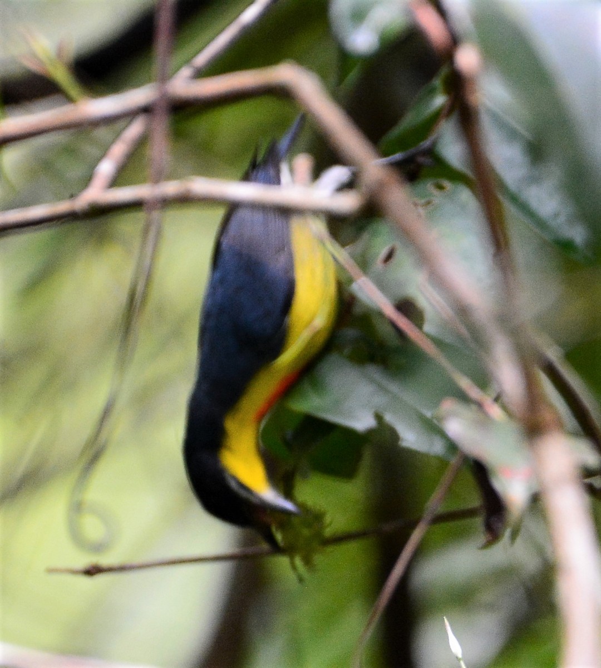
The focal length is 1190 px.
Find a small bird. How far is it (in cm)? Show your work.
Pixel: (254, 347)
Edges: (227, 520), (300, 116)
Span in the image = sqrt((300 - 227)^2 + (520 - 116)^2) = 411 px
Physical span: about 10.3 cm
Depth = focal length * physical span / span in the image = 1190 * 10.3 / 411 = 29.8 cm
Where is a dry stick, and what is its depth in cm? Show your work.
Pixel: (270, 549)
Edges: (49, 572), (480, 512)
Span in the image = sqrt((480 - 49)^2 + (572 - 512)^2) = 435 px
Physical span: about 8.8 cm
Depth = focal length * physical span / span in the image = 1190 * 8.8 / 435 = 24.1 cm
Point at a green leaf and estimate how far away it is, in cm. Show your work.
Pixel: (380, 395)
Edges: (296, 384), (456, 393)
Span in the image = sqrt((456 - 296)^2 + (393 - 384)^2) = 160 px
Physical span: about 3.1 cm
Depth = focal length * physical span / span in the image = 1190 * 3.1 / 160 = 23.1 cm
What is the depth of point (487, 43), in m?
0.18
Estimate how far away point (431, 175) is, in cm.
24.3
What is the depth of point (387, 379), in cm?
23.3
